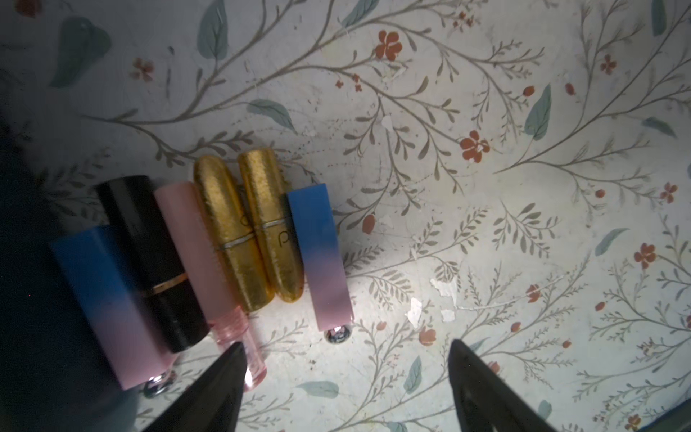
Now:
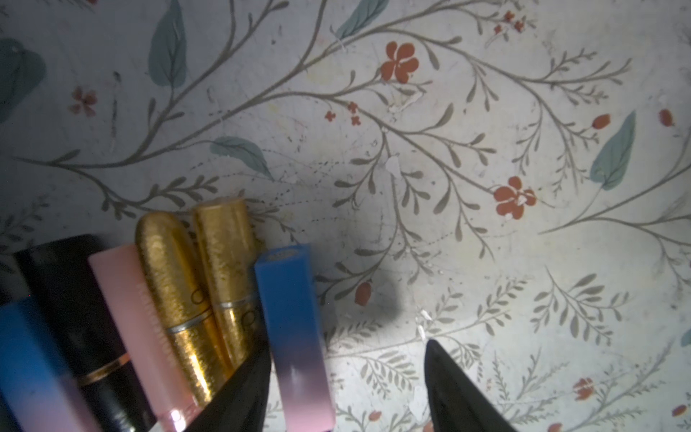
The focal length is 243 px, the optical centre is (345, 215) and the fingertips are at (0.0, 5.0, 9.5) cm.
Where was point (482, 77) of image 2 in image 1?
[447, 58]
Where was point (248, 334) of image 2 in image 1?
[284, 250]
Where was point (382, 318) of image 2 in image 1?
[383, 243]
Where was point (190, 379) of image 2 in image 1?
[237, 290]
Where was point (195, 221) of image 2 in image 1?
[240, 162]
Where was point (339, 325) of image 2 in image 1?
[350, 251]
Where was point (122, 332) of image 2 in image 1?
[182, 252]
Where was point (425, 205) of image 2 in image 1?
[411, 153]
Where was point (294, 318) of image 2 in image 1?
[321, 236]
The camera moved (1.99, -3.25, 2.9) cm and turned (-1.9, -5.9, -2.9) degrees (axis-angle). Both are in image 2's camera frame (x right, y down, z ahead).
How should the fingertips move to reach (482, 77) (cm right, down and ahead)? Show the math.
Match in image 1: (447, 58)
Lens distortion: small, but non-square pixels can throw off triangulation
Depth ≈ 10.2 cm
Right of the camera ≈ 5.8 cm
Down from the camera ≈ -5.5 cm
Offset = (right, down, depth) - fingertips = (5.8, -5.5, 10.2) - (0.0, 5.0, 9.5) = (5.8, -10.5, 0.7) cm
If I closed now, would that point be between the fingertips? no
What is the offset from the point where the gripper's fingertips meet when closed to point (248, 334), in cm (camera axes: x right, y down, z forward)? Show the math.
Match in image 1: (284, 250)
Lens distortion: small
Without the rotation = (284, 250) rotated by (1.9, 5.9, 2.9) degrees = (309, 239)
Disparity in y = 239 - 334 = -95 px
Pixels from centre = 239 - 215 = 24 px
Depth = (focal length * move down - pixels from centre * move ahead) / disparity = (243 * (-3.25) - 24 * 2.9) / (-95) = (-789.75 - 69.6) / (-95) = -859.35 / (-95) = 9.0 cm
Right of the camera ≈ -3.6 cm
Down from the camera ≈ 4.2 cm
Offset = (right, down, depth) - fingertips = (-3.6, 4.2, 9.0) - (0.0, 5.0, 9.5) = (-3.6, -0.8, -0.5) cm
If I closed now, would that point be between the fingertips? maybe
